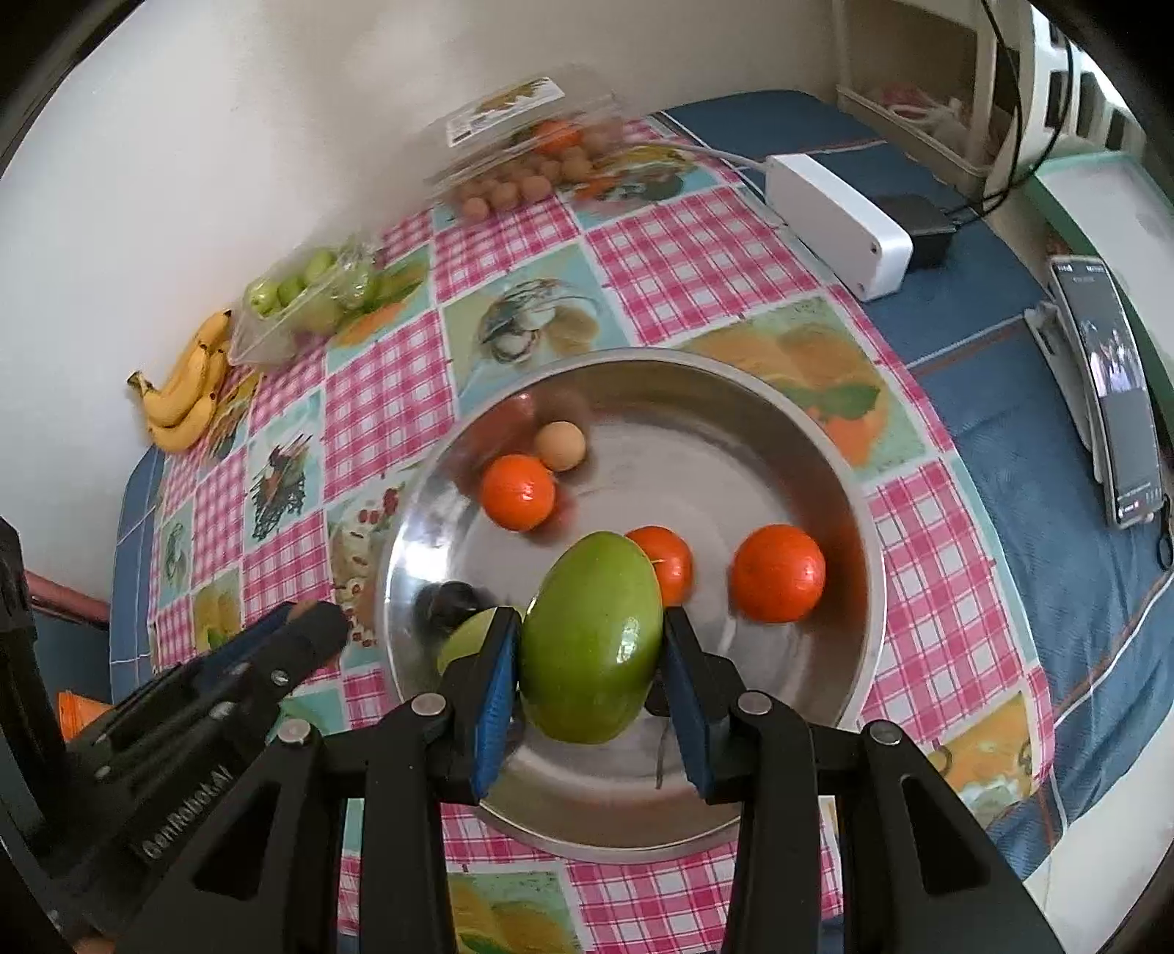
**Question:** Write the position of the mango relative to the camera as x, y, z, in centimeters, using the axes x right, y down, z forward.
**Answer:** (0.2, 3.2, 10.2)

